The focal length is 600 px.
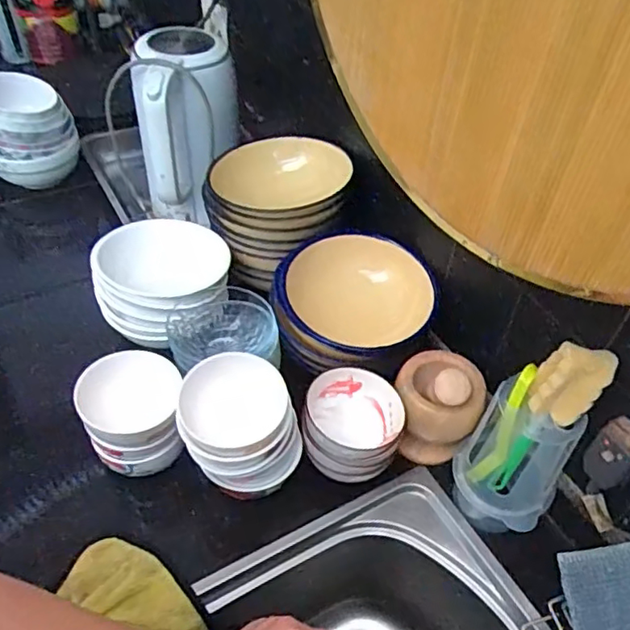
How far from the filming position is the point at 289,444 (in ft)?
2.009

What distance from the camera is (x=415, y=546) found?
63.9 centimetres

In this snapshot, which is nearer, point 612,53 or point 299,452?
point 612,53

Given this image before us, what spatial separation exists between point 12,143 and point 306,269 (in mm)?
525

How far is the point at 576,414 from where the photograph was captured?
542 millimetres

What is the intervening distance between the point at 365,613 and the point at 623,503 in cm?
35.7

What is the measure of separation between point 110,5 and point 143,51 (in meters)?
0.577

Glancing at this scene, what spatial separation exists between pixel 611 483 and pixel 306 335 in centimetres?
35.7

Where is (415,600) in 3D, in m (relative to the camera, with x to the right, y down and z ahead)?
(0.129, 0.365, 0.728)

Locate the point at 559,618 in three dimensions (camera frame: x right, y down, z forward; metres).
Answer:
(0.198, 0.246, 0.456)

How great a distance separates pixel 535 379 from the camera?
538 mm

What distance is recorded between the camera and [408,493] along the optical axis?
682mm

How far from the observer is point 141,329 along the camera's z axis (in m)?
0.755

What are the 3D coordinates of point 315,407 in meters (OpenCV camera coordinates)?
(0.002, 0.108, 0.680)

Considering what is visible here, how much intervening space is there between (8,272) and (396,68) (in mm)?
911

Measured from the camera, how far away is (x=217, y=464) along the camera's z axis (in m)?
0.581

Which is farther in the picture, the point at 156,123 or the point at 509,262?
the point at 156,123

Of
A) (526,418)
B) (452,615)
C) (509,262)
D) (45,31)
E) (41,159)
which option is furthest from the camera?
(45,31)

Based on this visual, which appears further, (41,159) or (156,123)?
(41,159)

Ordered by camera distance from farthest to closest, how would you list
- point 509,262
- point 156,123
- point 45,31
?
point 45,31
point 156,123
point 509,262

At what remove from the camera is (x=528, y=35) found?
0.373 meters

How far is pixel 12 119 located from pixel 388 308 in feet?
2.108

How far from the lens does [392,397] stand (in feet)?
2.209
